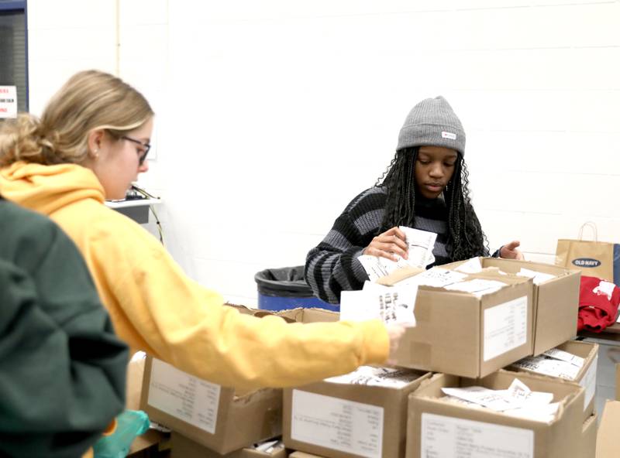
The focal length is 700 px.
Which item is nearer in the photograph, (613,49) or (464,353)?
(464,353)

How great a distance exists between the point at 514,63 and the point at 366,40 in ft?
2.57

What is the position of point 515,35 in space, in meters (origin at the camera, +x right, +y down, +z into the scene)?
(1.00, -0.94, 3.43)

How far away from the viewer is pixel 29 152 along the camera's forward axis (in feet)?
4.09

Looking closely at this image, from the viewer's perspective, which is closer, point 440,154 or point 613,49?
point 440,154

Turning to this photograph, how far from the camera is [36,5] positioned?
15.0ft

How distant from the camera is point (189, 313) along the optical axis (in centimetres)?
114

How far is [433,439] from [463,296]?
28 centimetres

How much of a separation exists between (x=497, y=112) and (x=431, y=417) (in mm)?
2470

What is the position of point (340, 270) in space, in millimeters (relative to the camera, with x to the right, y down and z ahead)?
(90, 121, 2062)

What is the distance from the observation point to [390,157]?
374 centimetres

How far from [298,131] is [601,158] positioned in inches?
62.0

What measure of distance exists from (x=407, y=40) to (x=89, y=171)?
2717 millimetres

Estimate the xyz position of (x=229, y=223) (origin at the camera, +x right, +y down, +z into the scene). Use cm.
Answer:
(-48, -3, 416)

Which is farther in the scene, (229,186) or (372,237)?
(229,186)

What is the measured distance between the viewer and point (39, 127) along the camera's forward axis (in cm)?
130

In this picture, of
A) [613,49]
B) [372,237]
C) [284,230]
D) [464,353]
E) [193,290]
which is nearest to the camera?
[193,290]

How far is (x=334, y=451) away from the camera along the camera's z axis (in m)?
1.42

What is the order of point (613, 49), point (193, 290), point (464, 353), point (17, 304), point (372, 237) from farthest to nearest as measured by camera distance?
point (613, 49)
point (372, 237)
point (464, 353)
point (193, 290)
point (17, 304)

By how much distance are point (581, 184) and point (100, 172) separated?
2.67 meters

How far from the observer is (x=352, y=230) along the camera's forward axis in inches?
86.7

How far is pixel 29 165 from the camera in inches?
47.8

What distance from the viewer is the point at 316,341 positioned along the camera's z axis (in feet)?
3.89
